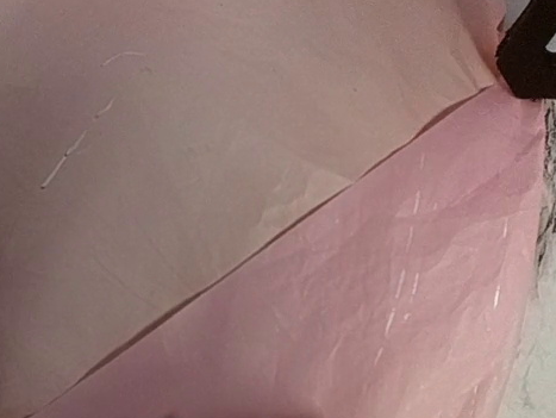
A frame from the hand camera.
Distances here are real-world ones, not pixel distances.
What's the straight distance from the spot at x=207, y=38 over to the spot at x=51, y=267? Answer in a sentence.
The distance is about 7.8 centimetres.
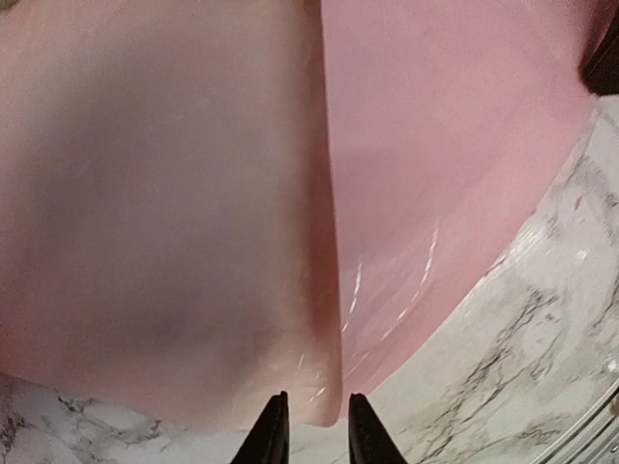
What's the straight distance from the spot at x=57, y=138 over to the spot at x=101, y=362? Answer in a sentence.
The distance is about 12.2 centimetres.
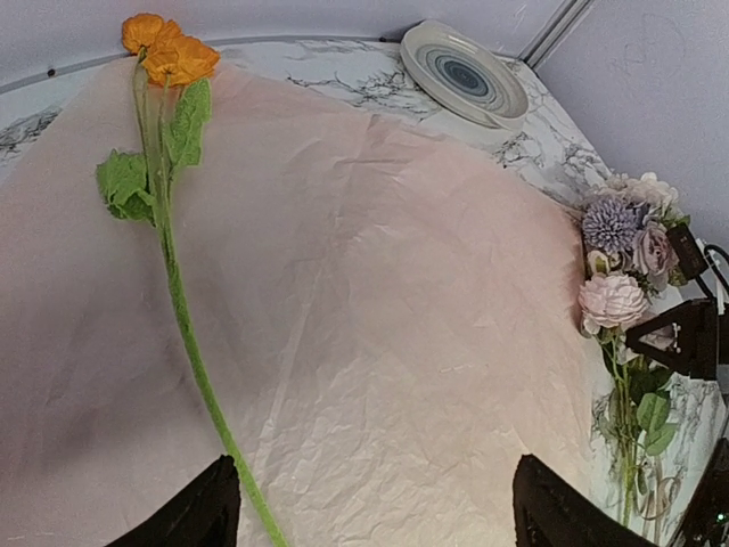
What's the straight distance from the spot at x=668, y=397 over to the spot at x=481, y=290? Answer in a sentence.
The distance is about 21.7 centimetres.
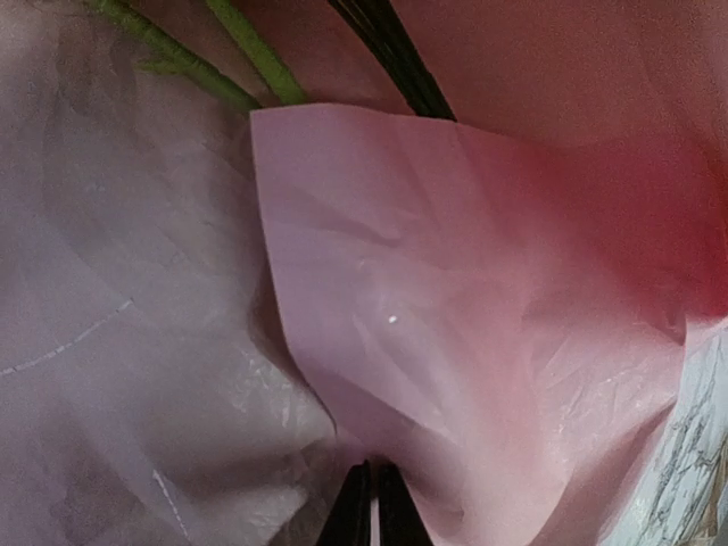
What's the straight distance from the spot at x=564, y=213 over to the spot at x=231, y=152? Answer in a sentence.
The distance is about 12.0 centimetres.
